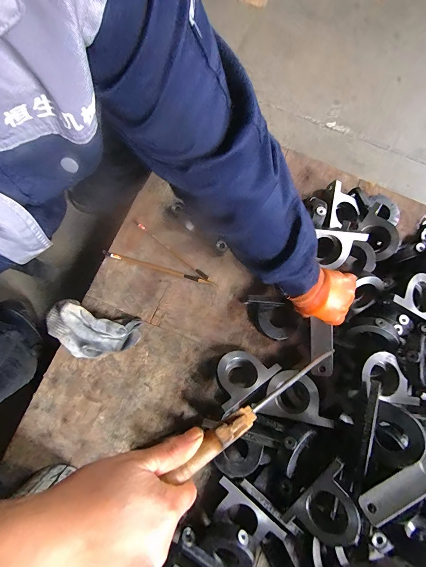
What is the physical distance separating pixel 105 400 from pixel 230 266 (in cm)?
36.4

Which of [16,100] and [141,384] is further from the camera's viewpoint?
[141,384]

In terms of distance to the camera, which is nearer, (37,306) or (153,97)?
(153,97)

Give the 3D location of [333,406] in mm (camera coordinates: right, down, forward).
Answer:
(220, 223, 518)

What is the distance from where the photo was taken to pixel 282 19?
3.319 ft

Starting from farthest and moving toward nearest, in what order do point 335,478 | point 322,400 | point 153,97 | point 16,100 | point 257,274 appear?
point 322,400 → point 335,478 → point 257,274 → point 153,97 → point 16,100

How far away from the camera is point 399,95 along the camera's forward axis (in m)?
0.896

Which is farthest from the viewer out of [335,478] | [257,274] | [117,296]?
[117,296]

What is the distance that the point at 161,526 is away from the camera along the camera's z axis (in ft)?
0.605

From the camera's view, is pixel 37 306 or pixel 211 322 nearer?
pixel 211 322

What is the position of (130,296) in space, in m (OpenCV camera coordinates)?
(-0.174, 0.027, 0.598)

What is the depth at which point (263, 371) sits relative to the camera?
21.86 inches

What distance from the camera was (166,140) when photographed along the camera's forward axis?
227 mm

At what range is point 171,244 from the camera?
612 mm

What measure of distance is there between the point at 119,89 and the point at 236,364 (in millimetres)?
494

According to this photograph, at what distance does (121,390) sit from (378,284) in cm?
54.8

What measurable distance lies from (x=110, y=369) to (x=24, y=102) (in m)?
0.488

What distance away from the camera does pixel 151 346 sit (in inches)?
22.91

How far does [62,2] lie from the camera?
0.412 feet

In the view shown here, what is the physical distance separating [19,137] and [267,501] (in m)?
0.637

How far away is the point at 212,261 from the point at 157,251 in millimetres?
120

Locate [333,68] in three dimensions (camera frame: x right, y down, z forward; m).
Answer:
(0.398, -0.708, 0.937)

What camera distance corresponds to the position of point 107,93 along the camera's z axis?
0.650 feet
